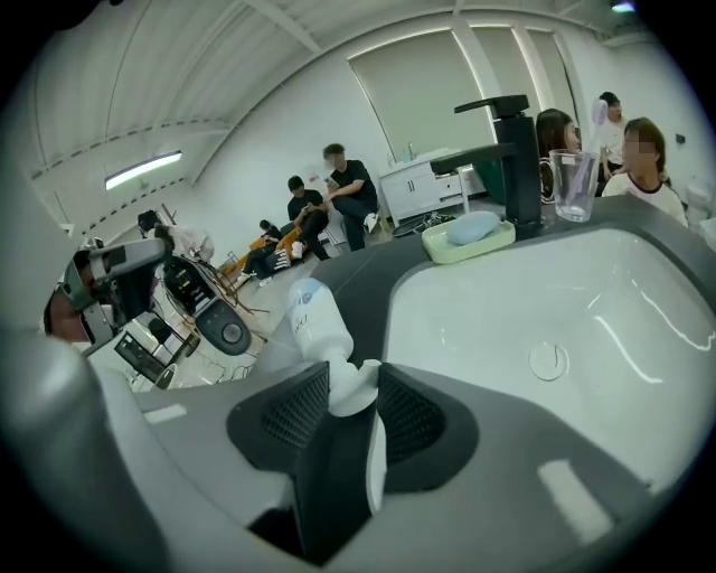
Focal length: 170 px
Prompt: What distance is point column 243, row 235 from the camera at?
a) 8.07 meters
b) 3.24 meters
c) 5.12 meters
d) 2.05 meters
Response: b) 3.24 meters

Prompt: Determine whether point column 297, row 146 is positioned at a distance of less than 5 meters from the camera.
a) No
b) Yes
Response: b) Yes

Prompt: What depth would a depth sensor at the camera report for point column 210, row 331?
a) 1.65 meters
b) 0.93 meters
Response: b) 0.93 meters

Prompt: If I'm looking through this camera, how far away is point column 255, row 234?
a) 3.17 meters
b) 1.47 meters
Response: a) 3.17 meters

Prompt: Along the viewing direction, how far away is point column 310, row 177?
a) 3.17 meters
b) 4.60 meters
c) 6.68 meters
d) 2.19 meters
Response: d) 2.19 meters

